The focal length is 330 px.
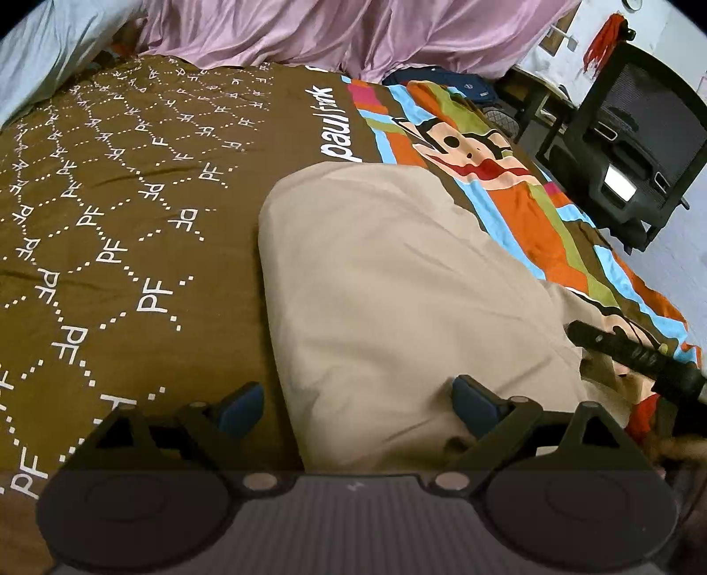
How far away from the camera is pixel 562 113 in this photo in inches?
36.31

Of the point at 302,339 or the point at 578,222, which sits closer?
the point at 302,339

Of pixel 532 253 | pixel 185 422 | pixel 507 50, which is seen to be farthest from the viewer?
pixel 507 50

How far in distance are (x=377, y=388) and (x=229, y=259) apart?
0.180 meters

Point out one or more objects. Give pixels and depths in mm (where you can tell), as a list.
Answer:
- black office chair (631, 146)
- striped cartoon-monkey cover (522, 208): 539 mm
- brown patterned quilt (132, 221): 256 mm
- large beige garment (397, 287): 188 mm

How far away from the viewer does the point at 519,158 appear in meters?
0.679

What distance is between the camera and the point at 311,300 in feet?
0.608

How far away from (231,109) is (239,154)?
179 millimetres

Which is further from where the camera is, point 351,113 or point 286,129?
point 351,113

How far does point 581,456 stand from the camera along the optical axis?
59 mm

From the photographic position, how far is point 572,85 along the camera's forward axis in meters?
1.228

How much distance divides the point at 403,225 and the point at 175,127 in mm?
417

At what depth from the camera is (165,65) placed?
0.534 metres

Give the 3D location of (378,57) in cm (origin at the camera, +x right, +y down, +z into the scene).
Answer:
(8.1, -94.6, 98.7)

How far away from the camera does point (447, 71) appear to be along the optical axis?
1.091 meters

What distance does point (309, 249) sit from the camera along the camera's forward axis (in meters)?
0.205

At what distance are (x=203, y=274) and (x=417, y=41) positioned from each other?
51.23 inches

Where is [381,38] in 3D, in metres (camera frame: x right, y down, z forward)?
(0.092, -1.016, 0.937)
